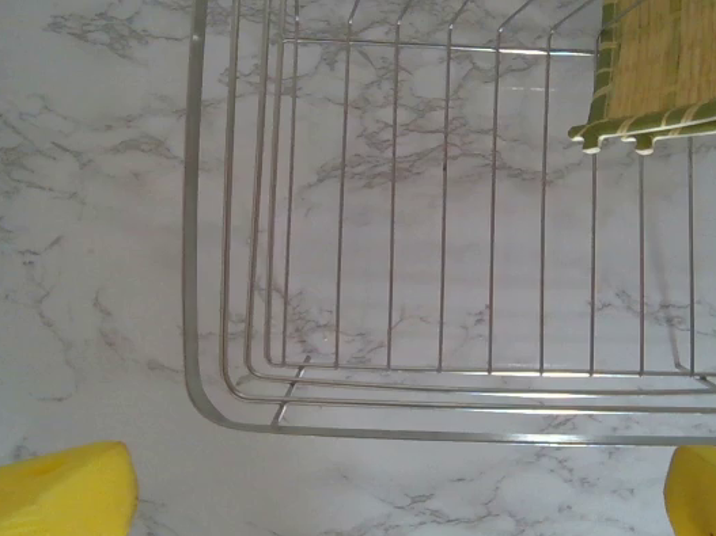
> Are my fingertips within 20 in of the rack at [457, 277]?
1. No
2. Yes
2. Yes
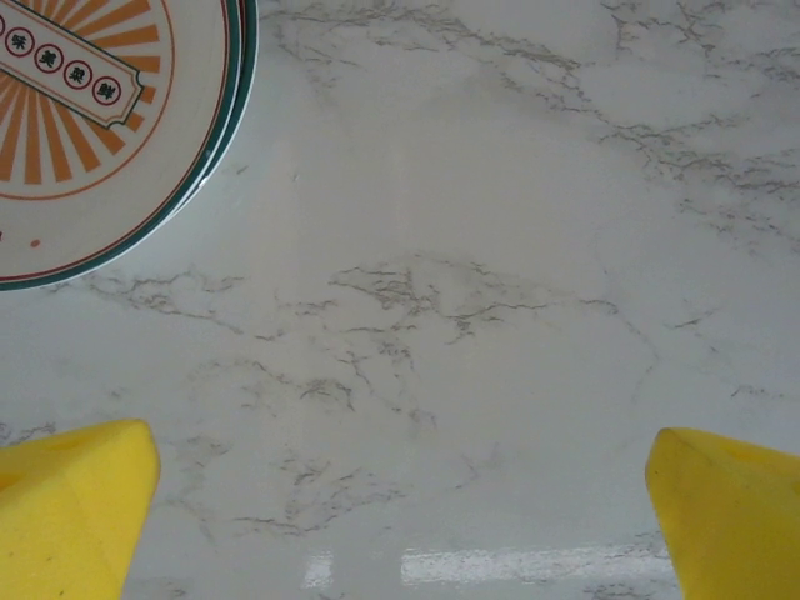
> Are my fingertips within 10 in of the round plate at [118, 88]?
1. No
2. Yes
2. Yes
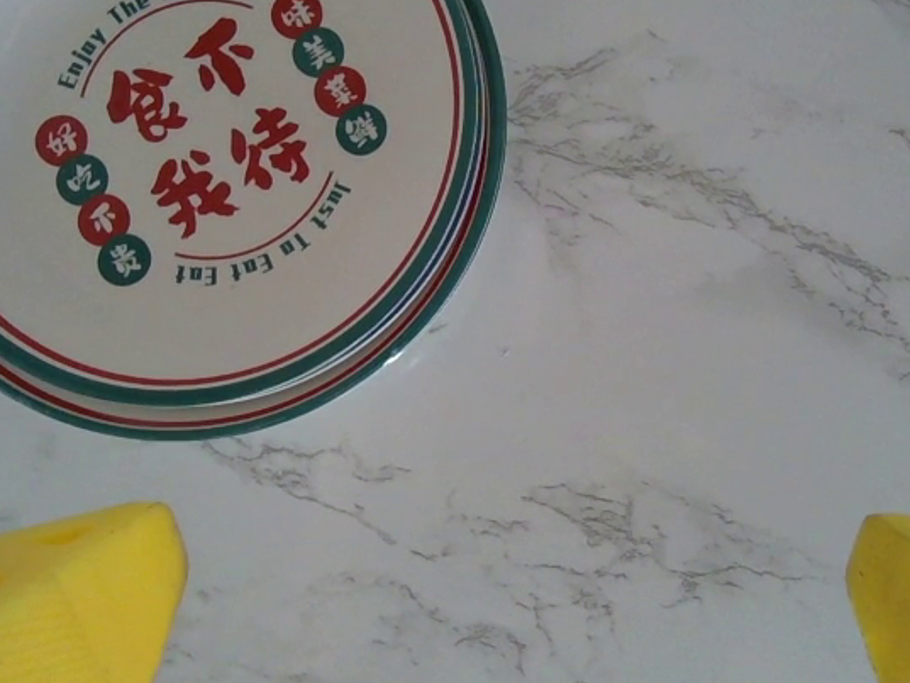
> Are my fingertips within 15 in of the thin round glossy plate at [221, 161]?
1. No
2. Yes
2. Yes
